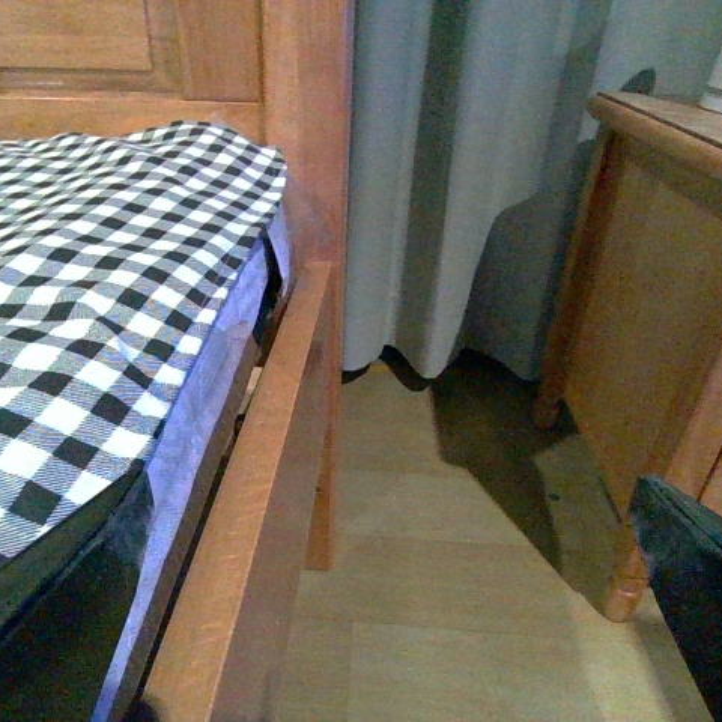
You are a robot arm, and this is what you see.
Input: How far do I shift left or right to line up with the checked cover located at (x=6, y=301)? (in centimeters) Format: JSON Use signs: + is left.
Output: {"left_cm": 13.5}
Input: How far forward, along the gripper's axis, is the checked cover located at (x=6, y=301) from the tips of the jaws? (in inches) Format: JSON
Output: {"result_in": 5.3}
